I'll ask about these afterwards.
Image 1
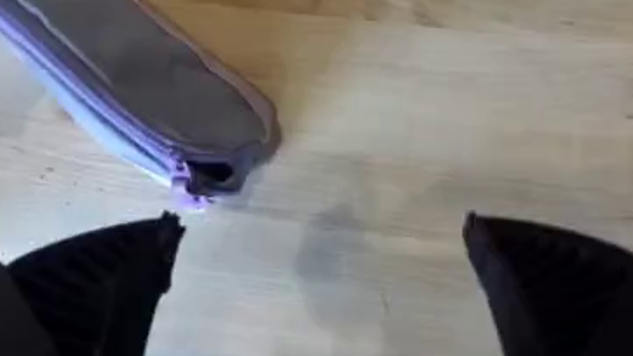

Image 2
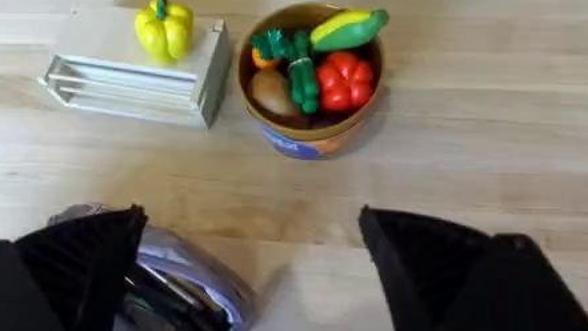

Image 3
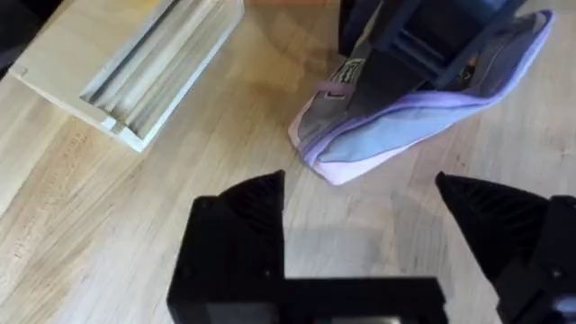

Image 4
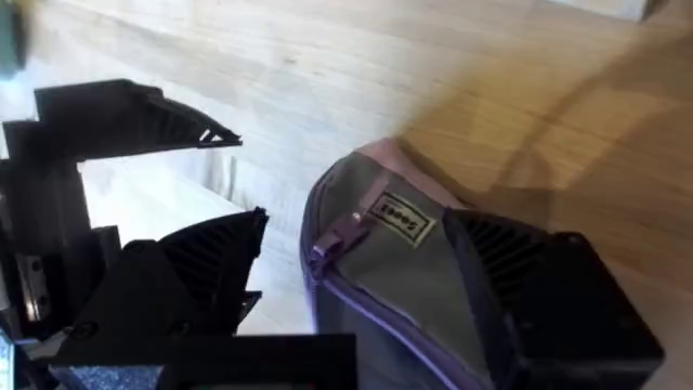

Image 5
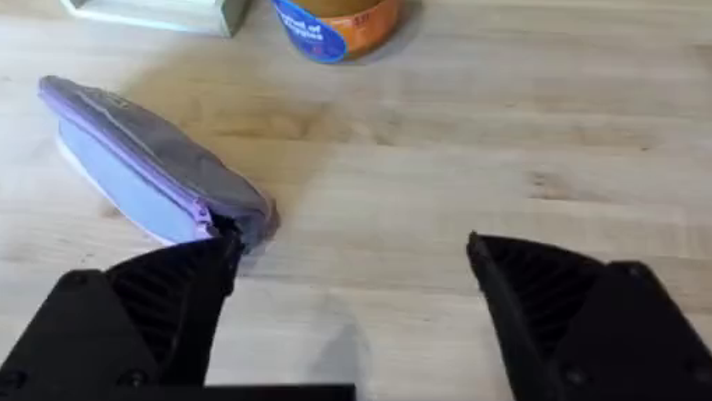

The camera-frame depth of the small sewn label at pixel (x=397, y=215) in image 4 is 226 millimetres.
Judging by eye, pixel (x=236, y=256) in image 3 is 140 millimetres from the camera.
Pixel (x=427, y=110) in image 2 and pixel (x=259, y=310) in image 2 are 278 millimetres apart.
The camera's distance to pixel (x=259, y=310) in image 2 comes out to 481 millimetres.
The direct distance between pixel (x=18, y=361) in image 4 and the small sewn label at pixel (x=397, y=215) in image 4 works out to 225 millimetres.
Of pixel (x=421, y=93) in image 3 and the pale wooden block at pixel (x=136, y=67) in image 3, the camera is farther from the pale wooden block at pixel (x=136, y=67) in image 3.
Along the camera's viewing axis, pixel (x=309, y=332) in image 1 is 414 millimetres out.
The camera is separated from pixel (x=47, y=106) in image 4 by 211 millimetres.
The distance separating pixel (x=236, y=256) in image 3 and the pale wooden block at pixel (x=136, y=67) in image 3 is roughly 223 millimetres.
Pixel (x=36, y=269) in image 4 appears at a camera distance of 212 millimetres.
